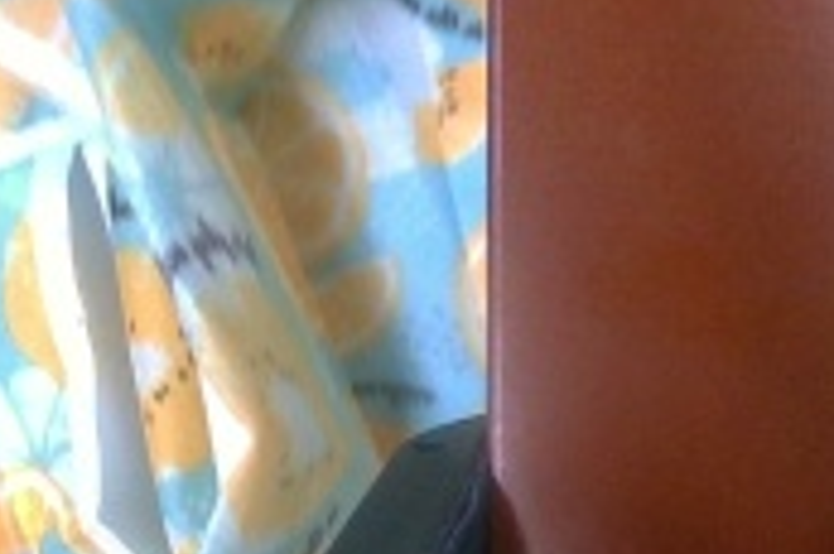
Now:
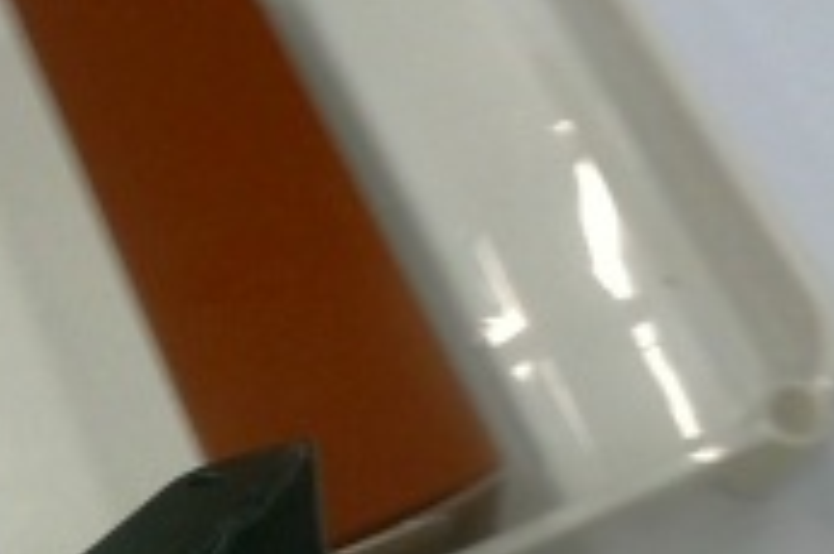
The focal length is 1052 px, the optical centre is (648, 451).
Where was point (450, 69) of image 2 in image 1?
out of view
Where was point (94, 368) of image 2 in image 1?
out of view
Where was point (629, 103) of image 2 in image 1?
out of view
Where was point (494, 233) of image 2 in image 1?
out of view
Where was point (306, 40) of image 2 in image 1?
out of view
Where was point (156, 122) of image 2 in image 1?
out of view
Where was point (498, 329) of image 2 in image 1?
out of view
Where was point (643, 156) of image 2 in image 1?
out of view
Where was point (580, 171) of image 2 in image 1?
out of view
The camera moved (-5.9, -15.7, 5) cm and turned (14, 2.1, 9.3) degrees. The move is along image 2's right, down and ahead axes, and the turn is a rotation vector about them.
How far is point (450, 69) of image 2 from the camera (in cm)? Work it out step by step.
In image 1: out of view, so can't triangulate
Depth ≈ 29.3 cm
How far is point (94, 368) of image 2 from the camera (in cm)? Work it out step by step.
In image 1: out of view, so can't triangulate
Depth ≈ 24.2 cm
